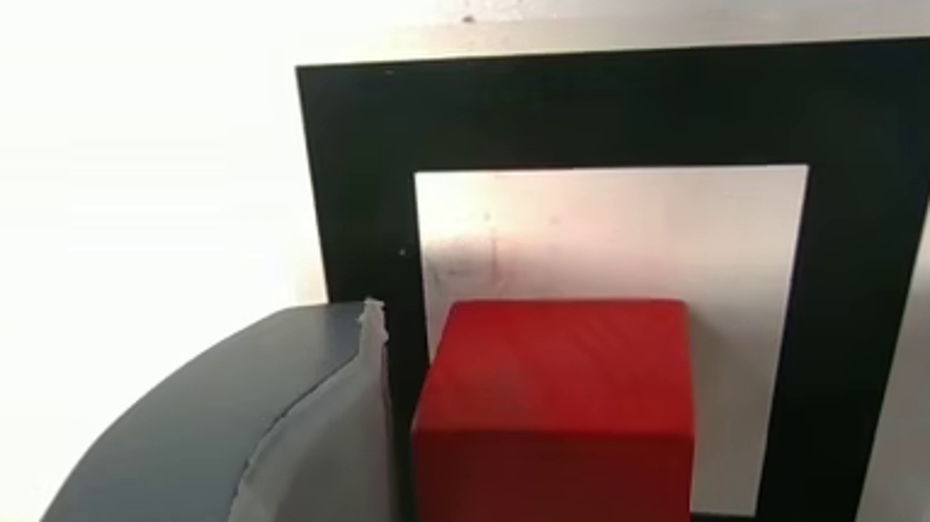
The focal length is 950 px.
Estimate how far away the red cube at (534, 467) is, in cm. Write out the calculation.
Actual span ~ 3.8 cm
Endpoints: (416, 467), (690, 467)
Span in pixels = 690 - 416 = 274 px
Distance = focal length * actual span / span in pixels = 950 * 3.8 / 274 = 13.2 cm
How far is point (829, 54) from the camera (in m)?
0.135
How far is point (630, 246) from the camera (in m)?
0.157
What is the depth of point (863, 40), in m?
0.133
